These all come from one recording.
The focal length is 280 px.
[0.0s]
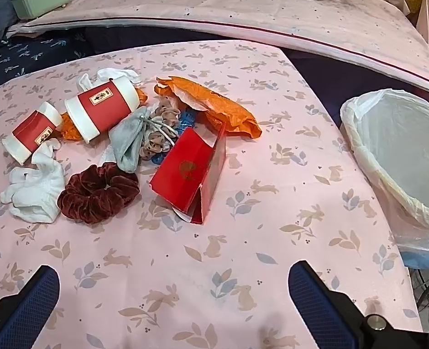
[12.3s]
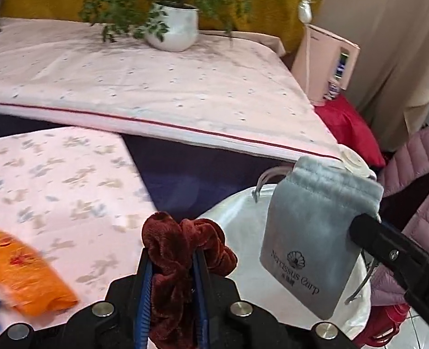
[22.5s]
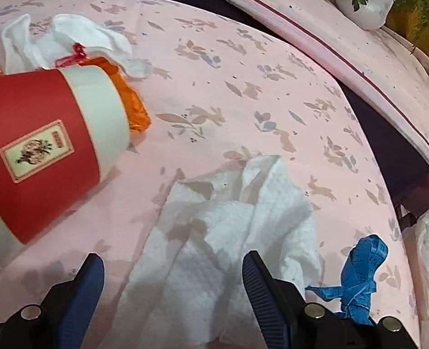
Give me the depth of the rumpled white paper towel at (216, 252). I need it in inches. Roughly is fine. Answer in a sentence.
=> The camera sees the rumpled white paper towel at (216, 252) at a depth of 5 inches.
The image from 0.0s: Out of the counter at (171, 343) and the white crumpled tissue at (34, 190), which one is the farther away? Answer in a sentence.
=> Comparing the white crumpled tissue at (34, 190) and the counter at (171, 343), the more distant object is the white crumpled tissue.
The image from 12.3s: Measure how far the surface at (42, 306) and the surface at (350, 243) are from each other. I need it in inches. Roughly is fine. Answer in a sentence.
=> The actual distance between the surface at (42, 306) and the surface at (350, 243) is close to 10 inches.
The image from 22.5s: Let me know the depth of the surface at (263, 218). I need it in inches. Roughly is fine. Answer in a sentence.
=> Looking through the camera, the surface at (263, 218) is about 6 inches away.
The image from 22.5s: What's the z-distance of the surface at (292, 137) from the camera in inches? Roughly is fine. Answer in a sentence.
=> The distance between the lens and the surface at (292, 137) is 9 inches.
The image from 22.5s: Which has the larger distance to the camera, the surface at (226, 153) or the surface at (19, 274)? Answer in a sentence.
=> Of the surface at (226, 153) and the surface at (19, 274), the more distant from the viewpoint is the surface at (226, 153).
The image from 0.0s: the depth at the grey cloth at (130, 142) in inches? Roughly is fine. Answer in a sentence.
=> Looking through the camera, the grey cloth at (130, 142) is about 12 inches away.
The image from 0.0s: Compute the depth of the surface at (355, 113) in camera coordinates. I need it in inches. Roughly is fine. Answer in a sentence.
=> From the lens, the surface at (355, 113) is about 14 inches away.
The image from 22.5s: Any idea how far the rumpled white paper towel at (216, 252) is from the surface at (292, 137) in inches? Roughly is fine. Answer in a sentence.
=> Between the rumpled white paper towel at (216, 252) and the surface at (292, 137), the distance is 5 inches.
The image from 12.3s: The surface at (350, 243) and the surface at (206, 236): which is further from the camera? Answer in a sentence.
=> Comparing the surface at (206, 236) and the surface at (350, 243), the more distant object is the surface at (350, 243).
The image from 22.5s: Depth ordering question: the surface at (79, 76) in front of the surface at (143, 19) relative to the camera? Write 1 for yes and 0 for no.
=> 1
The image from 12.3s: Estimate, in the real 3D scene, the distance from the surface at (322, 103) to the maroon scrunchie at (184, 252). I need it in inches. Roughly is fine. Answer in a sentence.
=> The estimated distance from the maroon scrunchie at (184, 252) to the surface at (322, 103) is 35 inches.
